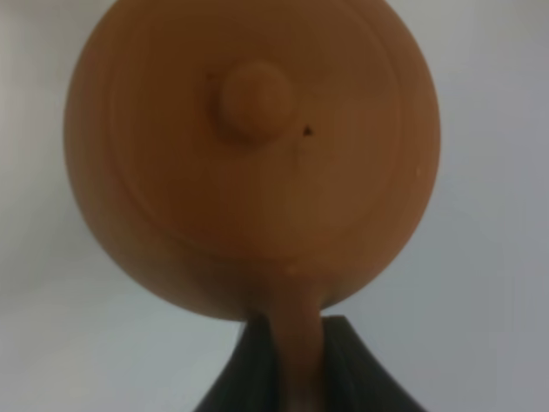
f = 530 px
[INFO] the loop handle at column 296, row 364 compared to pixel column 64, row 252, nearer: loop handle at column 296, row 364
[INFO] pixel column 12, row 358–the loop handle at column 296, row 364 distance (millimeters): 143
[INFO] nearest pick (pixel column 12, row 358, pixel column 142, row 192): pixel column 142, row 192
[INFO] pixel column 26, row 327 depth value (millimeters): 199
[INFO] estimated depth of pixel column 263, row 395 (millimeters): 86
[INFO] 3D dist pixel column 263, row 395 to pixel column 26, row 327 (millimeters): 145
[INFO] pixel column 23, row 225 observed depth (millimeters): 182
